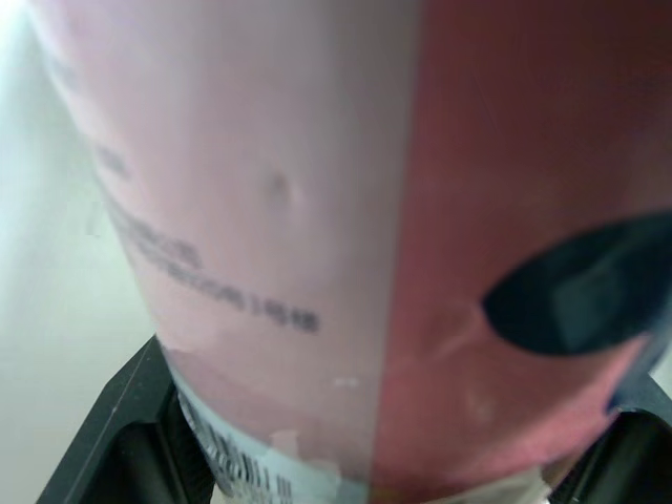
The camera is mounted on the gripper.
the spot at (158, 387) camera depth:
0.06 m
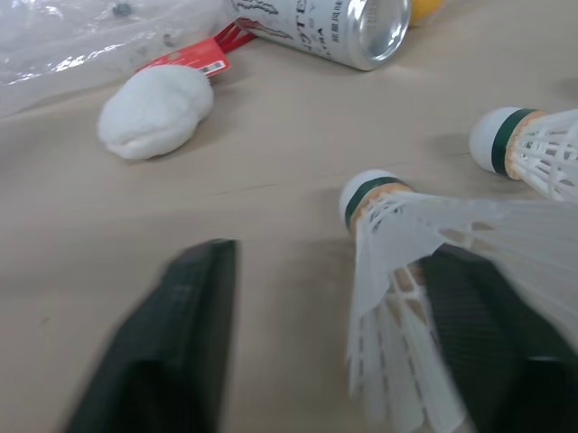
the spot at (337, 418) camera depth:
0.08 m
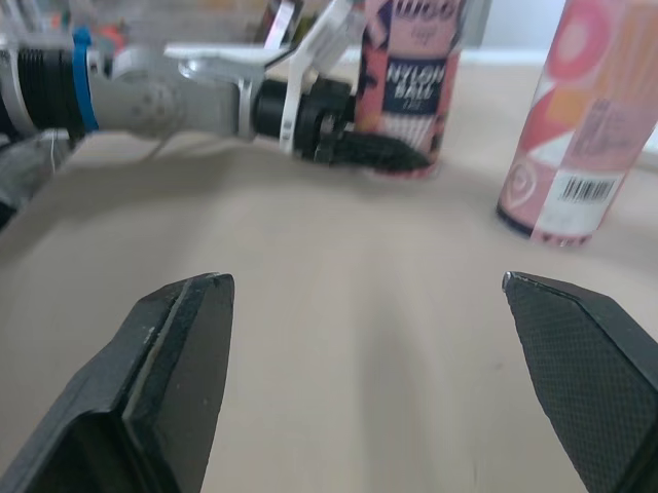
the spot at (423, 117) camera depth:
0.29 m
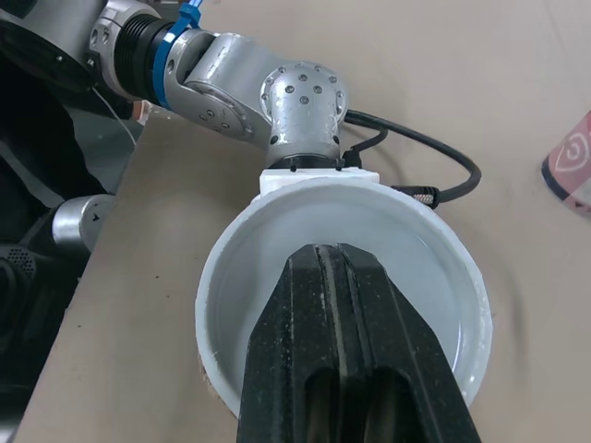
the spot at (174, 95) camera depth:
0.24 m
